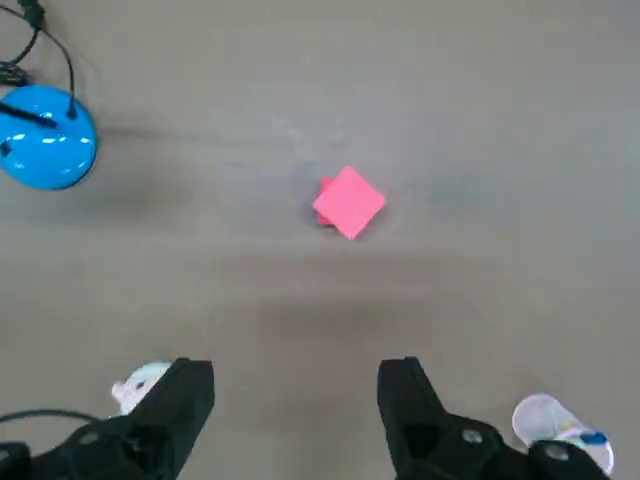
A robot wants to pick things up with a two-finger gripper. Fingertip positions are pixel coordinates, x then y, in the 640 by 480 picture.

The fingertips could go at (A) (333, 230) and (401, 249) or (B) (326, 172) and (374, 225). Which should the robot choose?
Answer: B

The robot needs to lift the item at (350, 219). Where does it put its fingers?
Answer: [[321, 179], [372, 224]]

